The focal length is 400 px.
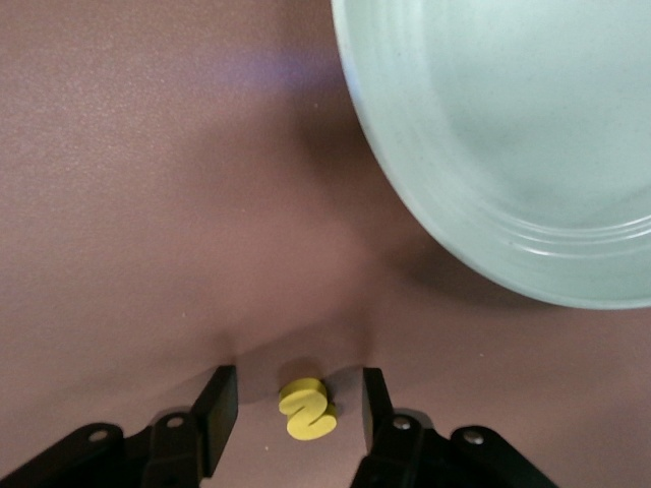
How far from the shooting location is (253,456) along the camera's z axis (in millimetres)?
169

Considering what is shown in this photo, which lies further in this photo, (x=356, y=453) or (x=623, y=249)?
(x=356, y=453)

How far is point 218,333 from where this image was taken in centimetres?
15.1

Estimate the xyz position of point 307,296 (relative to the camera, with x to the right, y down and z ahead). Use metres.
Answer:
(-0.008, 0.019, 0.149)

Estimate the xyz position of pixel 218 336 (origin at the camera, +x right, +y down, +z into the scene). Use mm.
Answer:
(-42, 35, 151)

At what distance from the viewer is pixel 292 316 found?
151 mm

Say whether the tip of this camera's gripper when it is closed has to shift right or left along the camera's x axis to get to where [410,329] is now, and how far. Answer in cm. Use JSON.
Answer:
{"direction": "right", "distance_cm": 4.4}

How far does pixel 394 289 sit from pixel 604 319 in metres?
0.094

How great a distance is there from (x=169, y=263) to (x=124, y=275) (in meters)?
0.017

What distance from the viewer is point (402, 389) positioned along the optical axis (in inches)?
6.52

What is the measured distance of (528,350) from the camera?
16.5cm

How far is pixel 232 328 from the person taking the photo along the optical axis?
15.1 cm

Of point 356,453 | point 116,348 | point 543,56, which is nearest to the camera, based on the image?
point 543,56

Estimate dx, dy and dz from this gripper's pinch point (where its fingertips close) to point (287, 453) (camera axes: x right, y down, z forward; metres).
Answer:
(-0.007, 0.031, 0.007)

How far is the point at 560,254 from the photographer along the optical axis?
14.0 centimetres

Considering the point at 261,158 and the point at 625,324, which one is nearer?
the point at 261,158

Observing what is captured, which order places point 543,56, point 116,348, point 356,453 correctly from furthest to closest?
1. point 356,453
2. point 116,348
3. point 543,56

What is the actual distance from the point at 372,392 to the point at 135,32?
139mm

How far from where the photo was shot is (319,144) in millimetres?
133

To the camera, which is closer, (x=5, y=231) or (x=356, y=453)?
(x=5, y=231)

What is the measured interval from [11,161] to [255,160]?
0.079m

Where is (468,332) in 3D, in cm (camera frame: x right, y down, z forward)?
(5.7, 3.6, 16.0)

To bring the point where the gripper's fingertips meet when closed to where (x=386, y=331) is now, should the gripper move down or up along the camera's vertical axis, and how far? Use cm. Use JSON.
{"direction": "up", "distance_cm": 2.5}

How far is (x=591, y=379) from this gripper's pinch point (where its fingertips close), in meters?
0.128

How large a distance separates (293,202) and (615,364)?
0.158m

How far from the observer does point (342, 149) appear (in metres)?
0.135

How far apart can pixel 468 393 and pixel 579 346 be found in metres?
0.052
